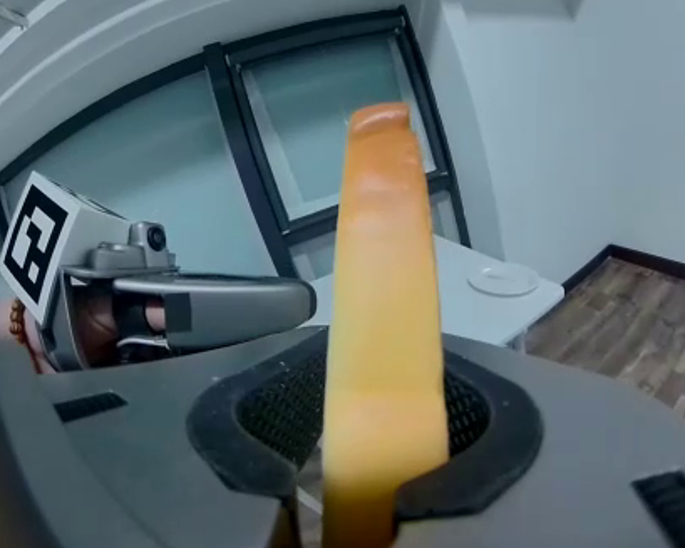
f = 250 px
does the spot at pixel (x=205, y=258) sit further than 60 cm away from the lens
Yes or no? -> yes
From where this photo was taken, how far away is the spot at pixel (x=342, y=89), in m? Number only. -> 0.936
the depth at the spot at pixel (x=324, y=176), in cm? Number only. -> 108.9
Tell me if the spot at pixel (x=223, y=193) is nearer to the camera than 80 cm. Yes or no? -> no
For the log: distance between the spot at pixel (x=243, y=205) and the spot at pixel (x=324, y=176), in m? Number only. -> 0.387
